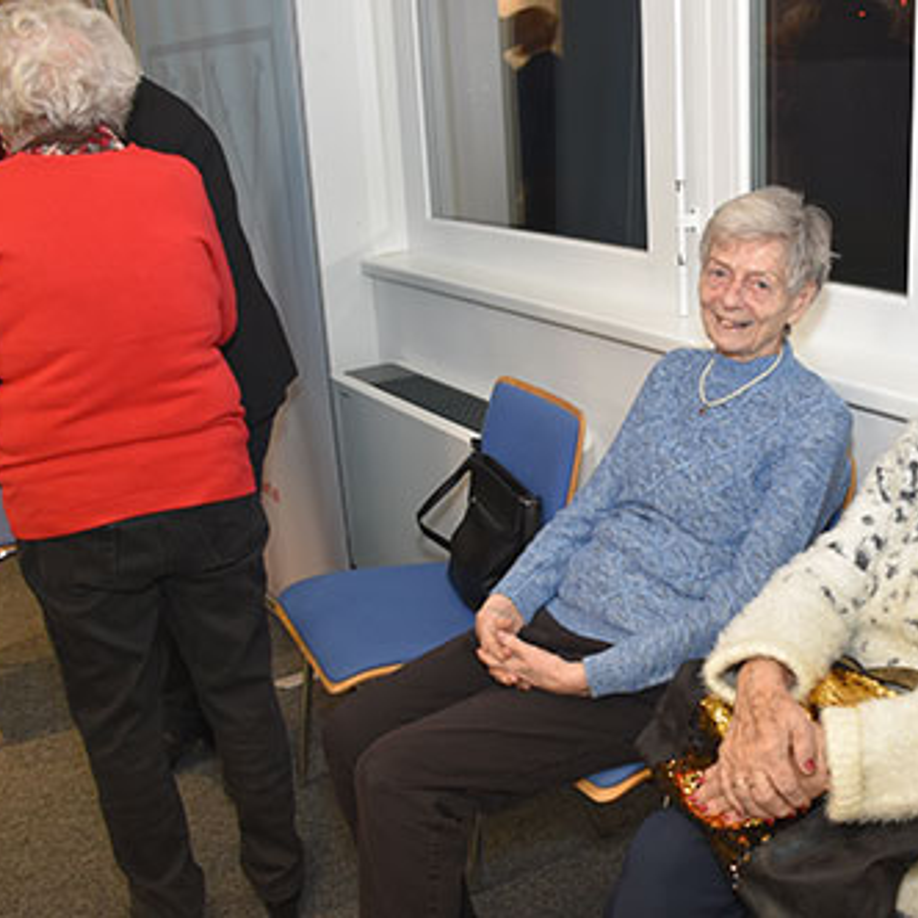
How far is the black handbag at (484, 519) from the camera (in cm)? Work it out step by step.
Edges: (538, 497), (456, 597)
Physical size ≈ 24.9 cm
Apparent size = √((538 - 456)² + (597 - 497)²) = 129 px
Focal length ≈ 1180 px
Depth = focal length × physical size / apparent size = 1180 × 24.9 / 129 = 227.8 cm
